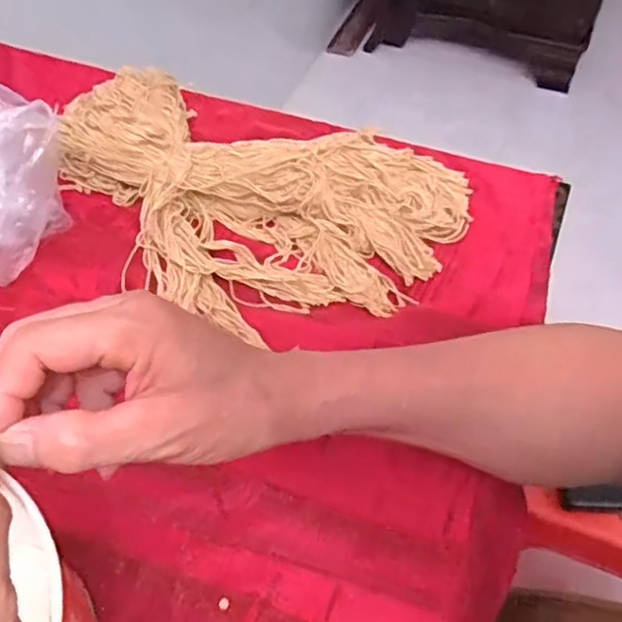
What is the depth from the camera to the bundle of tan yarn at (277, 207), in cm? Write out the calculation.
Edge pixels: (60, 117), (463, 235)
Real size parallel to the image plane ≈ 37.1 cm
Size in pixels = √((463 − 60)² + (235 − 117)²) = 420 px
Focal length ≈ 610 px
Distance = focal length × real size / size in pixels = 610 × 37.1 / 420 = 53.9 cm
